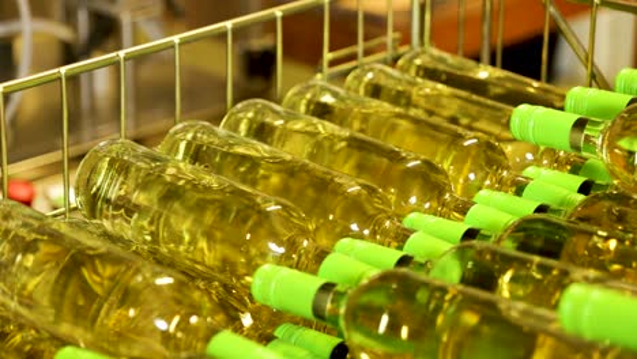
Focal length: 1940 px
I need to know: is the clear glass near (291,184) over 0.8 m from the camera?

Yep.

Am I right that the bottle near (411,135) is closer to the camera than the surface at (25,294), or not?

Nope.

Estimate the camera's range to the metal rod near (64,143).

Maybe 1.59 m.

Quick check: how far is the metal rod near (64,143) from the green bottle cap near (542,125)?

About 0.39 m, straight-line.

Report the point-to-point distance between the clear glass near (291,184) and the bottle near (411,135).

Just about 0.15 m.

